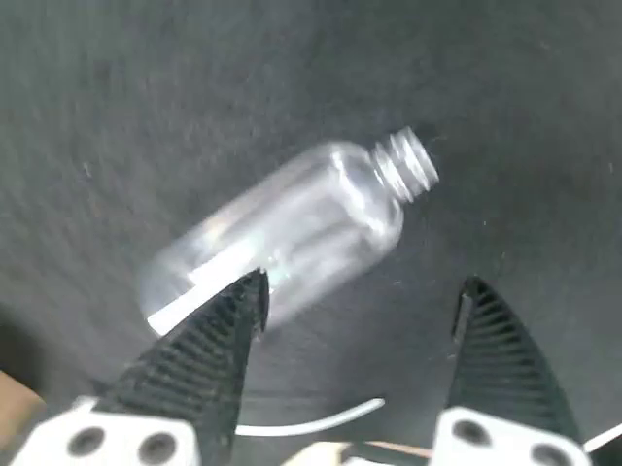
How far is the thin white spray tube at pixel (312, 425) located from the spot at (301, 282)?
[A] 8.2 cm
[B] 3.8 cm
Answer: [A] 8.2 cm
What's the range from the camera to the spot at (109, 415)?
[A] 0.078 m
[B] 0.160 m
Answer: [A] 0.078 m
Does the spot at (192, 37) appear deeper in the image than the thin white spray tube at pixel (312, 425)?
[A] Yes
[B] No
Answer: [B] No
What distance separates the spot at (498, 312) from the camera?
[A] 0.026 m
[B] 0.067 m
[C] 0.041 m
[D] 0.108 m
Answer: [D] 0.108 m
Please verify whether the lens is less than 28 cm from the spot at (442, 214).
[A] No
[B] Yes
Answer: [B] Yes
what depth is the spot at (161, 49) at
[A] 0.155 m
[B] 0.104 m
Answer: [A] 0.155 m
